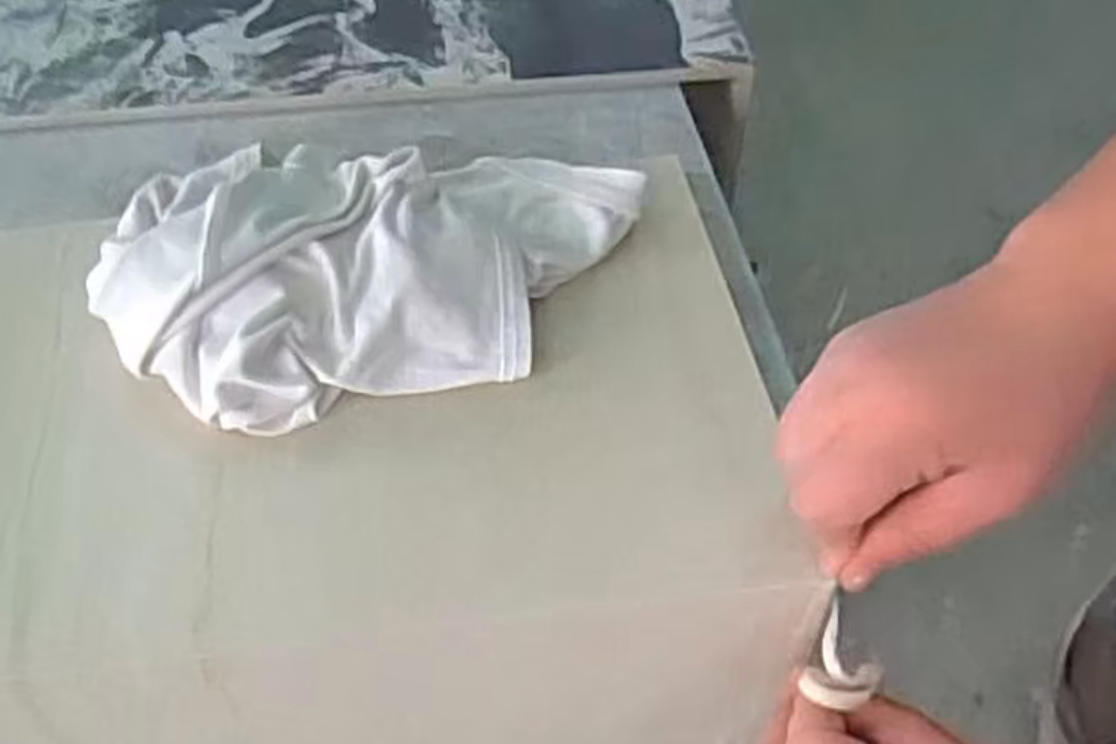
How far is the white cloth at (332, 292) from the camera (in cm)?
49.9
